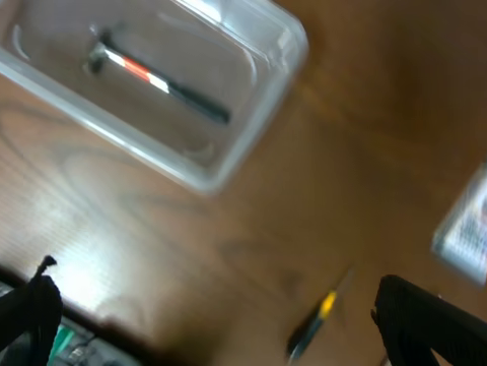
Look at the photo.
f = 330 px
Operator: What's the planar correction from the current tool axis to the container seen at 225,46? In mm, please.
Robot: 10 right, 55 up
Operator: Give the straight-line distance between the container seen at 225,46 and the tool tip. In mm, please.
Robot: 369
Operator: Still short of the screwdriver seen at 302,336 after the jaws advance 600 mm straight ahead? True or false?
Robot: false
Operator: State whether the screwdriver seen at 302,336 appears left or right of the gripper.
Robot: right
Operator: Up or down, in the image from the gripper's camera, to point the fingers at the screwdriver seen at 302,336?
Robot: down
